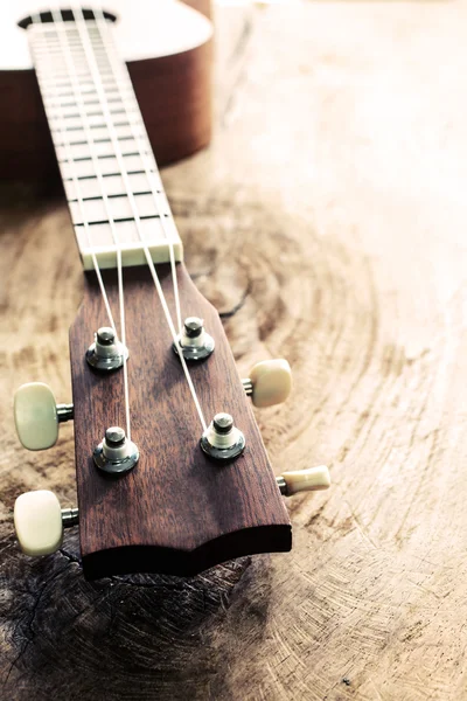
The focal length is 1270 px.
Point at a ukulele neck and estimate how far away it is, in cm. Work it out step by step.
Position in the image: (102, 143)
Edge pixels: (60, 12), (139, 264)
Apparent span = √((139 − 60)² + (264 − 12)²) = 264 px
Actual span ≈ 10.2 cm
Depth = focal length × actual span / apparent span = 1270 × 10.2 / 264 = 49.1 cm
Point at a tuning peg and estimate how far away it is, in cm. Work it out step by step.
Position in the image: (39, 415)
Edge pixels: (34, 382), (42, 449)
Apparent span = √((42 − 34)² + (449 − 382)²) = 67 px
Actual span ≈ 2.0 cm
Depth = focal length × actual span / apparent span = 1270 × 2.0 / 67 = 37.9 cm
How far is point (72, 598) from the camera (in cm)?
36.3
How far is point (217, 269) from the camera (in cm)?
48.9
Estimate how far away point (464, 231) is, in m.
0.51
